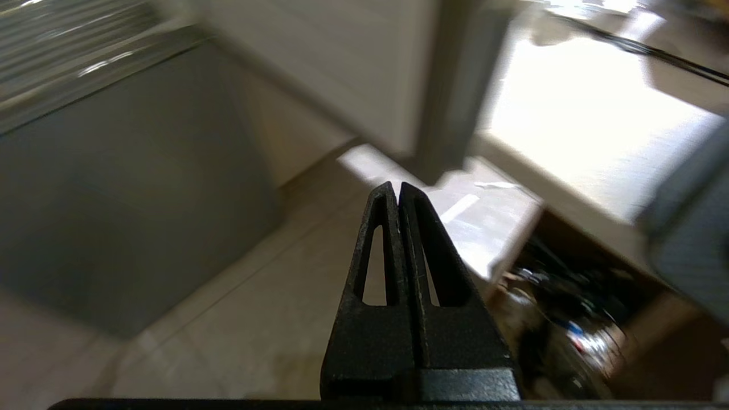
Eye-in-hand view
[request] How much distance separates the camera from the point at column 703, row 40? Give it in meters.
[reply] The camera is 0.502 m from the point at column 703, row 40.
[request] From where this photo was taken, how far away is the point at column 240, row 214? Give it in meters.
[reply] Roughly 1.059 m from the viewpoint.
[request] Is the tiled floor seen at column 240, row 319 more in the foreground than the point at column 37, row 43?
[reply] Nope.
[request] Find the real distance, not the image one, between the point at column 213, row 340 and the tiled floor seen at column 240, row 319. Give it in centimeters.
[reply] It comes to 9.3 cm.
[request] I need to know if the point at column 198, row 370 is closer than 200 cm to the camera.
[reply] Yep.
